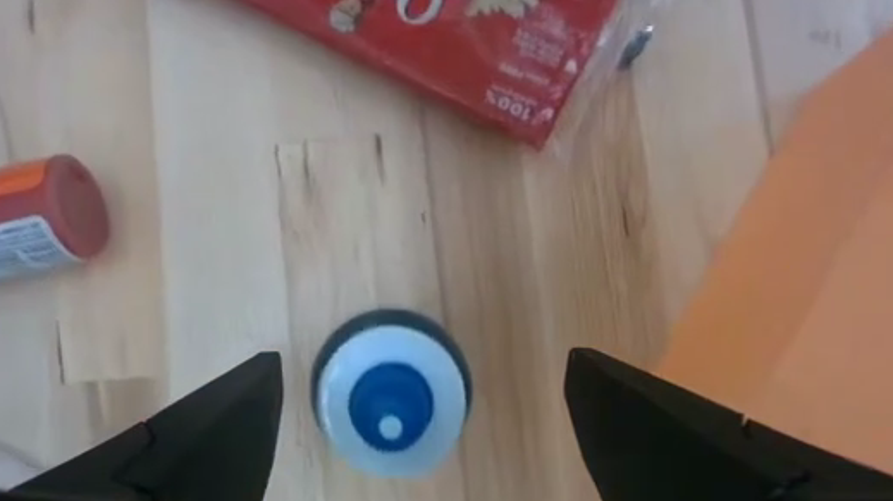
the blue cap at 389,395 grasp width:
1.4 centimeters.
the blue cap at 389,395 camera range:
9.6 centimeters.
